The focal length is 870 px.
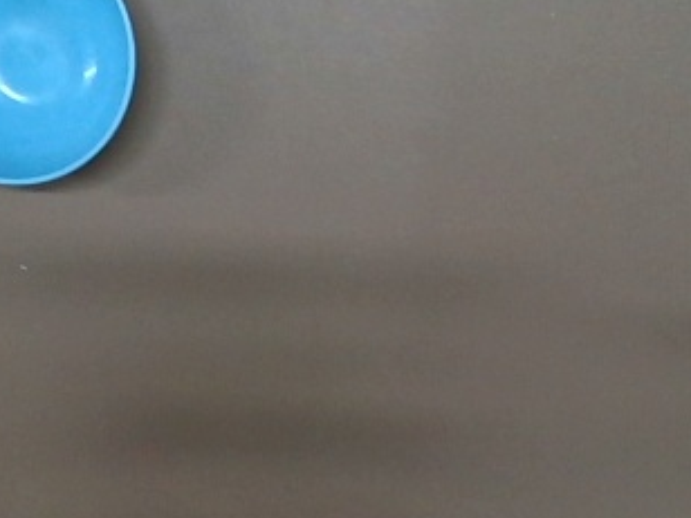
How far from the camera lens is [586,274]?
0.55 m

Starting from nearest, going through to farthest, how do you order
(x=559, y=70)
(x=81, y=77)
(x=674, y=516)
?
(x=81, y=77)
(x=559, y=70)
(x=674, y=516)

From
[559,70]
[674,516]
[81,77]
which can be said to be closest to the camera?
[81,77]

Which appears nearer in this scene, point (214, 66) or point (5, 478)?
point (214, 66)

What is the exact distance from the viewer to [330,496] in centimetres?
56.8

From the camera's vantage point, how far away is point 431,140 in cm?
52.9

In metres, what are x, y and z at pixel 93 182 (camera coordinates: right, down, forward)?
(-0.152, -0.045, 0.519)

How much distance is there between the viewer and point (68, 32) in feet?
1.61

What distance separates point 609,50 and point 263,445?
315mm

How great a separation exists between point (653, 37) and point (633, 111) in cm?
4.1

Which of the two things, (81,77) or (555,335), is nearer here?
(81,77)

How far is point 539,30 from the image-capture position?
523 mm

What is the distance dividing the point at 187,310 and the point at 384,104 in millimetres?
171

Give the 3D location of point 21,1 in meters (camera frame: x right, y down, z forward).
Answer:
(-0.179, -0.142, 0.483)

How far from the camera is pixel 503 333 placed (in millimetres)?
555

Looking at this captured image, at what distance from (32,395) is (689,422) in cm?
42.8

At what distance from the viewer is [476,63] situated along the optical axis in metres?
0.52

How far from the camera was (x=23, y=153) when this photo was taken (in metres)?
0.49

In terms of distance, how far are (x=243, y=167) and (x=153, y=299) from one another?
99mm

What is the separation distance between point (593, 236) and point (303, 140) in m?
0.18

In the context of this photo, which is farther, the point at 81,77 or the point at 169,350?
the point at 169,350

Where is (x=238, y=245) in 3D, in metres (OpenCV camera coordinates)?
(-0.066, -0.008, 0.532)

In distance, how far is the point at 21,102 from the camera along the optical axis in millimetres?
496
